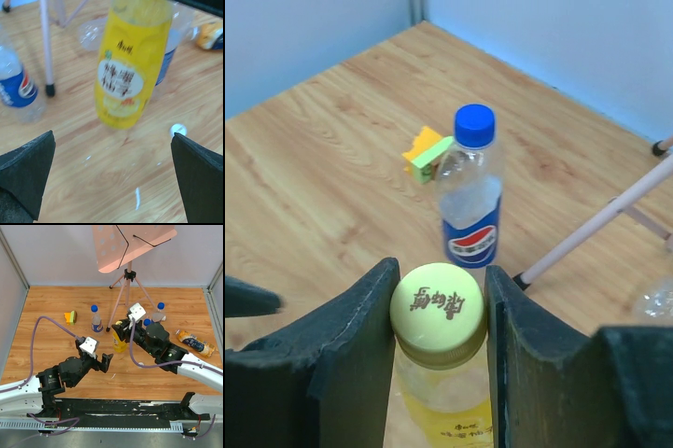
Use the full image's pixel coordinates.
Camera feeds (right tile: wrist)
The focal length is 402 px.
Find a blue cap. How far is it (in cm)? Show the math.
Pixel: (474, 124)
Edges: (474, 103), (474, 147)
Size in pixels = 147 - 103 = 44 px
True size ~ 3.2 cm
Depth = focal length * true size / size in pixels = 402 * 3.2 / 44 = 29.2 cm
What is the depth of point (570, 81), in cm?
66.9
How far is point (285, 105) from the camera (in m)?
0.652
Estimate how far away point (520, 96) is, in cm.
67.0
